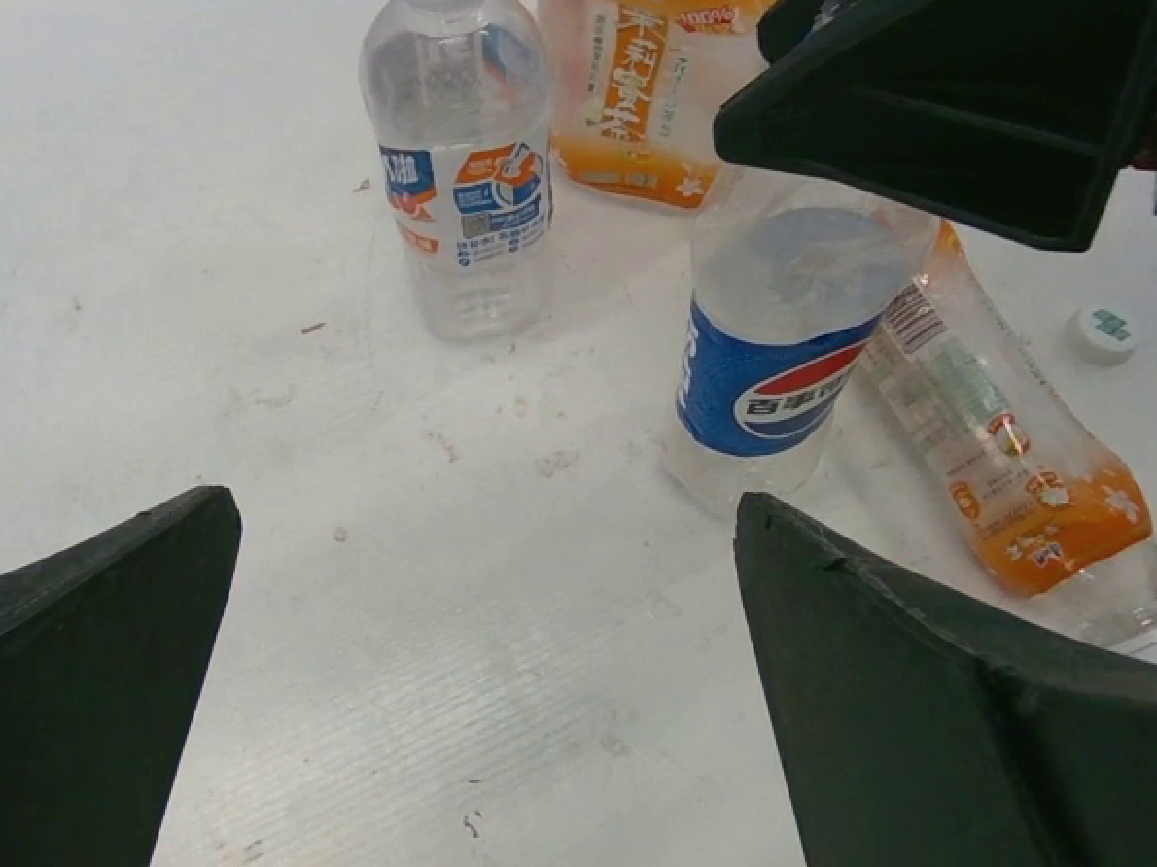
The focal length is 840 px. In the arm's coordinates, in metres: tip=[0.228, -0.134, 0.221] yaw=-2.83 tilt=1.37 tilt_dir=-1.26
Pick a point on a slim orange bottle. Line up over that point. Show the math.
Slim orange bottle: at (1047, 498)
Going straight down, the gripper lands at: (506, 698)
Error right in the image ≈ 0.202 m
Error up in the image ≈ 0.063 m
Image right, in the arm's axes = (cos(yaw), sin(yaw)) = (cos(-2.83), sin(-2.83)) = (-0.952, -0.307)
Image up, in the arm's axes = (-sin(yaw), cos(yaw)) = (0.307, -0.952)
Move = error right * image right + error up * image up = 0.202 * (-0.952, -0.307) + 0.063 * (0.307, -0.952) = (-0.173, -0.122) m
Goal = tip + move = (0.228, -0.134) + (-0.173, -0.122) = (0.055, -0.256) m
Distance to move = sqrt((-0.173)^2 + (-0.122)^2) = 0.212 m
Lined up already (within 0.02 m)? 0.212 >= 0.02, so no
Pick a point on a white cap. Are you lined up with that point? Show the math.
White cap: at (1103, 333)
Going straight down, the gripper lands at: (506, 698)
Error right in the image ≈ 0.283 m
Error up in the image ≈ 0.166 m
Image right, in the arm's axes = (cos(yaw), sin(yaw)) = (cos(-2.83), sin(-2.83)) = (-0.952, -0.307)
Image up, in the arm's axes = (-sin(yaw), cos(yaw)) = (0.307, -0.952)
Move = error right * image right + error up * image up = 0.283 * (-0.952, -0.307) + 0.166 * (0.307, -0.952) = (-0.218, -0.245) m
Goal = tip + move = (0.228, -0.134) + (-0.218, -0.245) = (0.010, -0.379) m
Distance to move = sqrt((-0.218)^2 + (-0.245)^2) = 0.328 m
Lined up (within 0.02 m)? 0.328 >= 0.02, so no
